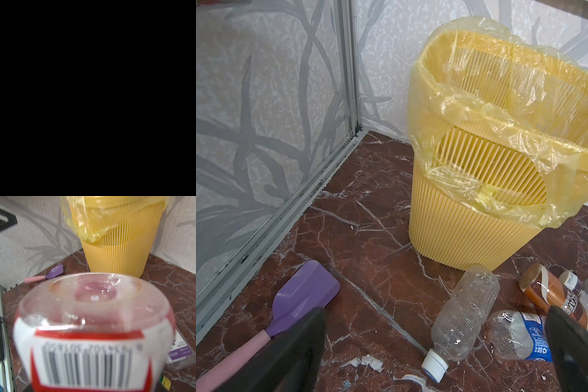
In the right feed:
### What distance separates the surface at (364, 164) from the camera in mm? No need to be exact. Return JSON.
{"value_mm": 562}

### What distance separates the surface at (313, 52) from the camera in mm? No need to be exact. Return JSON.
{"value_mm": 479}

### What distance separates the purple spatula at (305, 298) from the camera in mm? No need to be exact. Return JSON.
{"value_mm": 360}

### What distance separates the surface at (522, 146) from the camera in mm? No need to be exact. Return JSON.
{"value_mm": 163}

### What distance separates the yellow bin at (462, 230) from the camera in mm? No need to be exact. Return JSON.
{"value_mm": 306}

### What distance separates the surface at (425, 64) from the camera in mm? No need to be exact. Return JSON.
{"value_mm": 228}

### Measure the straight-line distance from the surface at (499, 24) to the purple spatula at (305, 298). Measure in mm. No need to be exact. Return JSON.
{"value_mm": 496}

